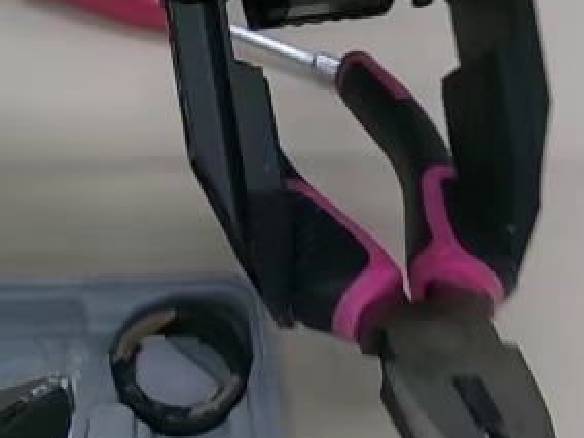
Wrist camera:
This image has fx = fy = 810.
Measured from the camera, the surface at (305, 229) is 16 centimeters away.
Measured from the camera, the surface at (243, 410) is 24 centimeters away.
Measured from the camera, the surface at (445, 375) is 14 centimeters away.
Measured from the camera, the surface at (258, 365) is 25 centimeters away.
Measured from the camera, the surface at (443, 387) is 14 centimeters away.
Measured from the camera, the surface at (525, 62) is 17 centimeters away.
